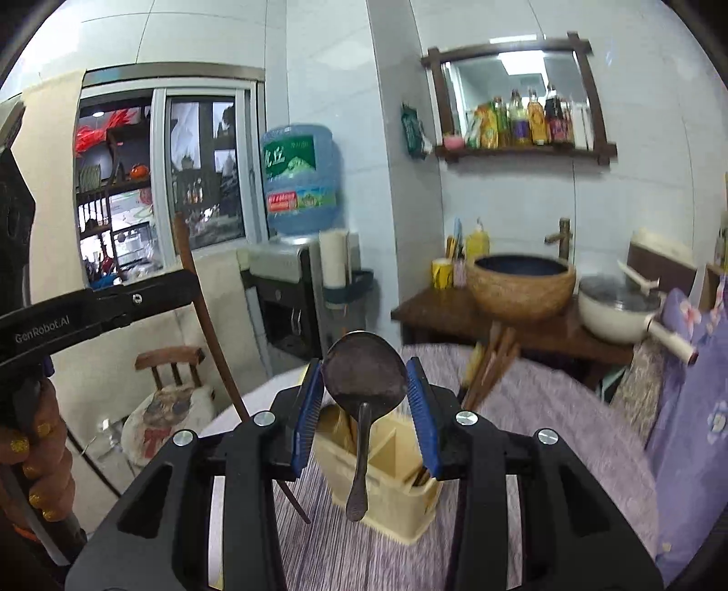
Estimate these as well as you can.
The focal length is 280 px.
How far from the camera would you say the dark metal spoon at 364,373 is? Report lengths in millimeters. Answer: I'd say 117 millimeters.
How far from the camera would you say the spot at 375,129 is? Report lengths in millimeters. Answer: I'd say 824 millimeters.
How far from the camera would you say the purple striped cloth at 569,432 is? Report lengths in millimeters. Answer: I'd say 331 millimeters.
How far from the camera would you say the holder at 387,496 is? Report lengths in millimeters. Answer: I'd say 201 millimeters.
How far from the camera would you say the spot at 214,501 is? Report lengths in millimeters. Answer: I'd say 279 millimeters.
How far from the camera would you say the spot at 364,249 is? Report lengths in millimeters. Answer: I'd say 1020 millimeters.
